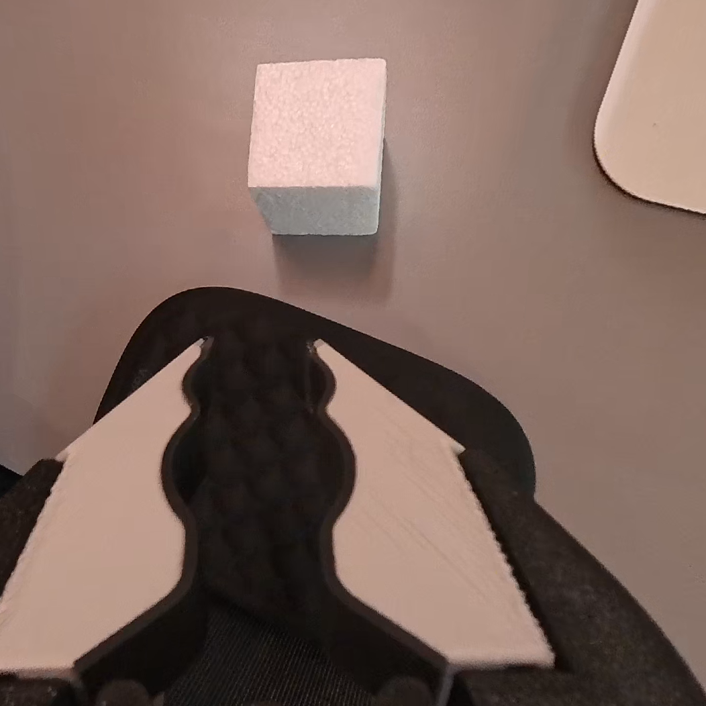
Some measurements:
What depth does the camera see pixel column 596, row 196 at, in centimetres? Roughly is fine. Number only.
25
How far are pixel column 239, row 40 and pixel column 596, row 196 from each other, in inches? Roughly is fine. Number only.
7
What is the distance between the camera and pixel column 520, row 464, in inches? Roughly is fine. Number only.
9
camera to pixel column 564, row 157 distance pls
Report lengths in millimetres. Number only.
257
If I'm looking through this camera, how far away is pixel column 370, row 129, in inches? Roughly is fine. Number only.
8
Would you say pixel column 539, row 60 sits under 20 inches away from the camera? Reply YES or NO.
YES
